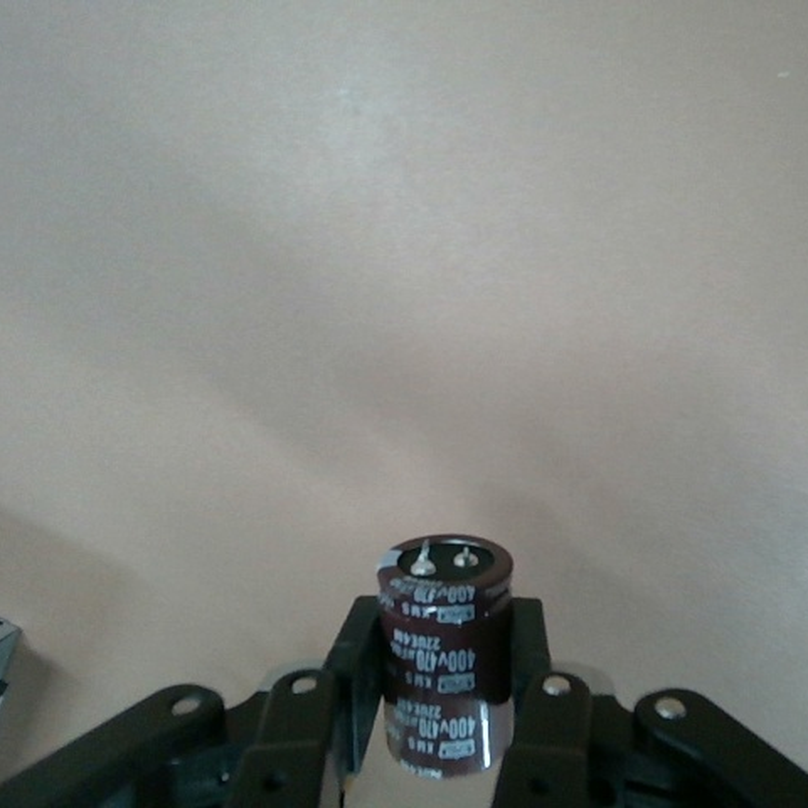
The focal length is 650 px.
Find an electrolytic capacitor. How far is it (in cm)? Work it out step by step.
Position in the image: (443, 590)
Edge pixels: (444, 536), (444, 776)
Span in pixels = 776 - 536 = 240 px
True span ~ 5.2 cm
Depth = focal length * true span / span in pixels = 650 * 5.2 / 240 = 14.1 cm
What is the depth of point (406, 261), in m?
0.242
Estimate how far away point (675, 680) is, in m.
0.261
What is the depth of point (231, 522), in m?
0.262
